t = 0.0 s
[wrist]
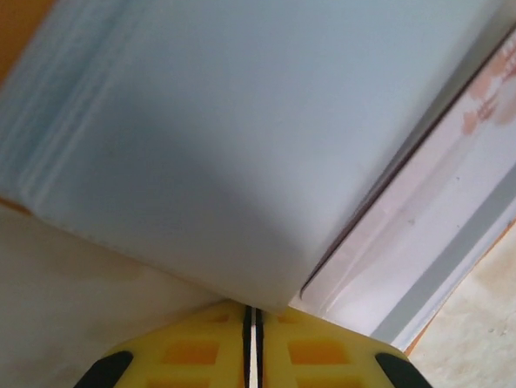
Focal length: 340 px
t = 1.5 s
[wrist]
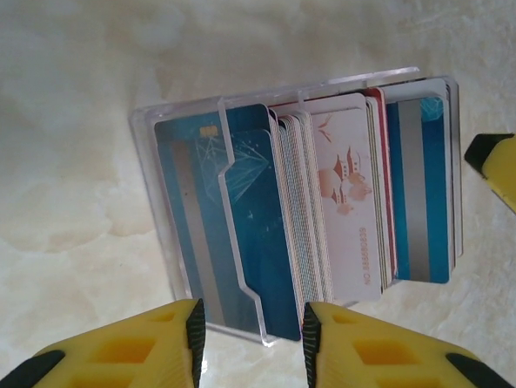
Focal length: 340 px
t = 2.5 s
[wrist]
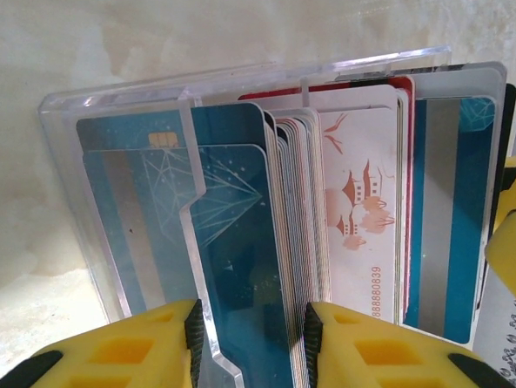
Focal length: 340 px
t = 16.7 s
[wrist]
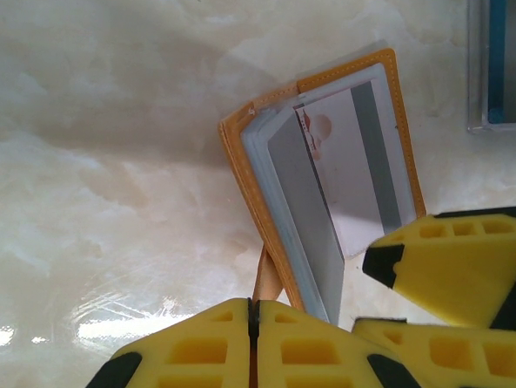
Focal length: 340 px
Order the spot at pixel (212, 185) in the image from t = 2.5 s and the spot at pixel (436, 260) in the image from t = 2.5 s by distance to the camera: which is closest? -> the spot at pixel (212, 185) in the image from t = 2.5 s
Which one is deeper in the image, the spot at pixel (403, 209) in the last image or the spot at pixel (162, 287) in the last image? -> the spot at pixel (403, 209) in the last image
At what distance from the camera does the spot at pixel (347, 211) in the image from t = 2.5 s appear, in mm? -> 103 mm
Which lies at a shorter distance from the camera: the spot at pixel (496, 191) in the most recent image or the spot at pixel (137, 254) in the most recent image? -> the spot at pixel (137, 254) in the most recent image
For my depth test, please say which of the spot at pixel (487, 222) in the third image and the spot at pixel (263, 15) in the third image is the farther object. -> the spot at pixel (263, 15) in the third image
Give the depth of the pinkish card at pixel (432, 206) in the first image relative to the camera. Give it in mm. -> 97 mm
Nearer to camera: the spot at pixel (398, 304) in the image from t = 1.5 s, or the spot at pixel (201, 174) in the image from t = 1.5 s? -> the spot at pixel (201, 174) in the image from t = 1.5 s
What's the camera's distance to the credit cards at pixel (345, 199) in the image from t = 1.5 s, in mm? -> 140 mm
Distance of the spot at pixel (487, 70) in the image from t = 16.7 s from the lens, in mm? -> 209 mm
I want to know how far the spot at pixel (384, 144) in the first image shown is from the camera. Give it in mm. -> 75 mm
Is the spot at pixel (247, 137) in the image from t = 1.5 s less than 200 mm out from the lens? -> yes
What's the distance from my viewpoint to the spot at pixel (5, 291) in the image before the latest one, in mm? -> 93 mm
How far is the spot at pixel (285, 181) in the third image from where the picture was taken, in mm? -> 77 mm
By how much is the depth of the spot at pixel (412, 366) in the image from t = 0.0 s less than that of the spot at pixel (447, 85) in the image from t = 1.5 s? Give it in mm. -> 78 mm
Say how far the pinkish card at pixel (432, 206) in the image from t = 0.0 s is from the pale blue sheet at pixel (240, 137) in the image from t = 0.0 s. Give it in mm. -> 64 mm
